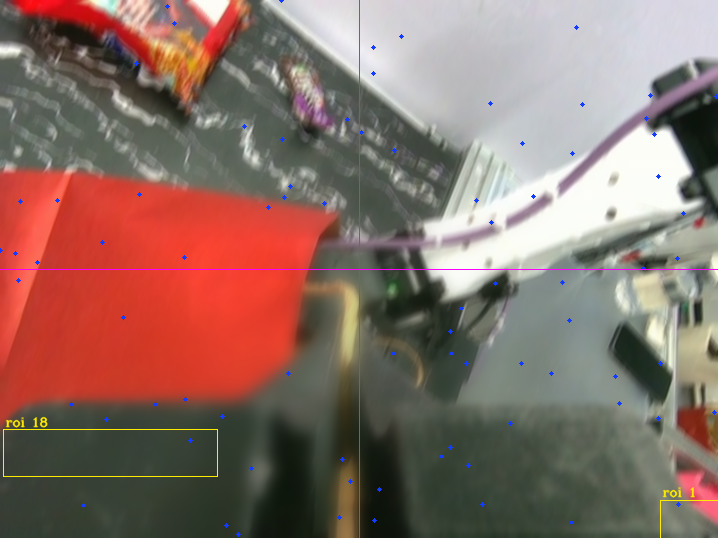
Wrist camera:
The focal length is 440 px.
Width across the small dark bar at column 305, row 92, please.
4.6 centimetres
